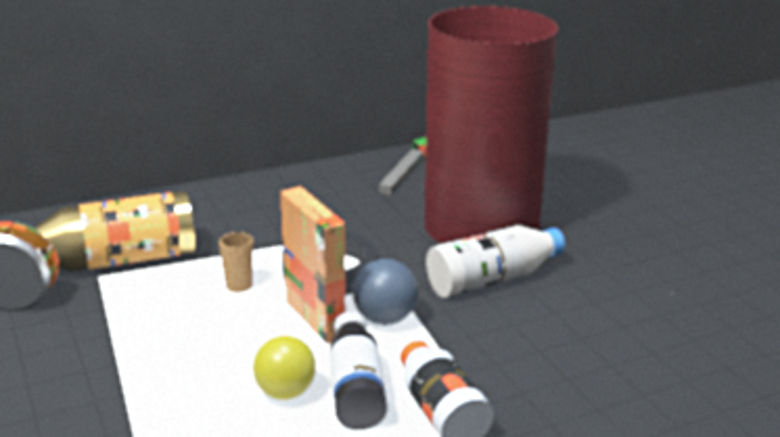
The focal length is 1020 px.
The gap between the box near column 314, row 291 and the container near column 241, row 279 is 0.044m.
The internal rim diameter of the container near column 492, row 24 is 0.136m.
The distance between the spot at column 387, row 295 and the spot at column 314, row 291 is 0.070m.
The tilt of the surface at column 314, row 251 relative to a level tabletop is 90°.
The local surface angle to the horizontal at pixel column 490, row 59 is 90°.
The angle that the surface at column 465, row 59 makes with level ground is 90°.
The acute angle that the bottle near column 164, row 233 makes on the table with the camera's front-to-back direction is 70°.
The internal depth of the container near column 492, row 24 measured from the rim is 0.244m.
